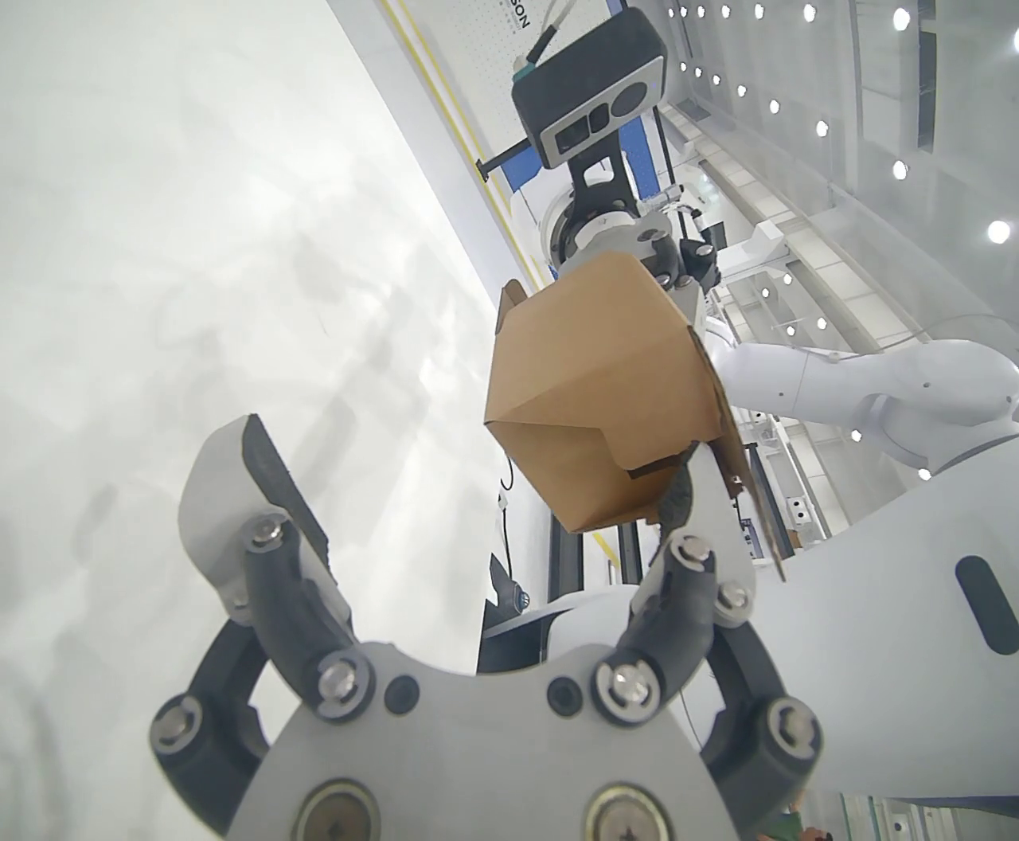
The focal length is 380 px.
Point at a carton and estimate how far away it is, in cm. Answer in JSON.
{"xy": [592, 399], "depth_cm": 12.7}
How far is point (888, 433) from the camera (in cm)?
40.1
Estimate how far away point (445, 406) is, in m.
0.426
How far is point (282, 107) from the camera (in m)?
0.295
